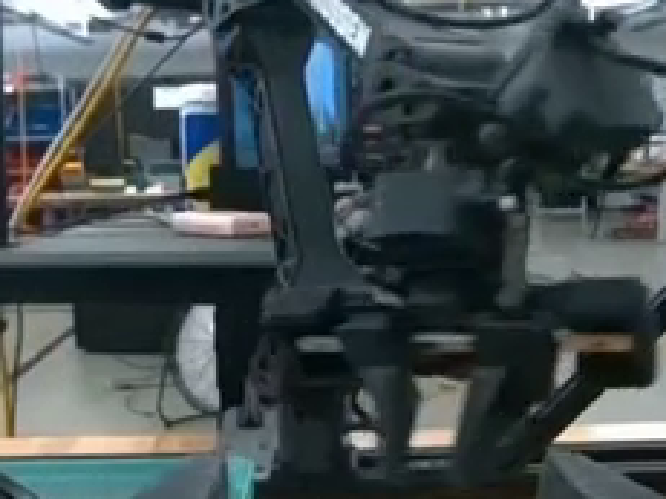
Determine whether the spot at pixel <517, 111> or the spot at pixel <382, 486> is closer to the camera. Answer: The spot at pixel <517, 111>.
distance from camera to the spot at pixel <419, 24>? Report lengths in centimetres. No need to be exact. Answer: 58 centimeters.
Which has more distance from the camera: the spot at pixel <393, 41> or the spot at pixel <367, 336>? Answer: The spot at pixel <393, 41>.
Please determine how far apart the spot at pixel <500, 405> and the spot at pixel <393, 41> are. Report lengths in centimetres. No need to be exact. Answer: 23 centimeters.
